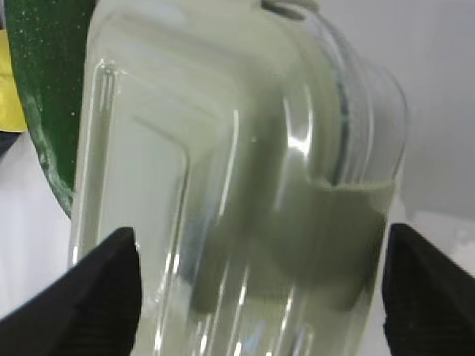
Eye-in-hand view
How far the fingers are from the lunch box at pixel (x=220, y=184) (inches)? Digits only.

1.0

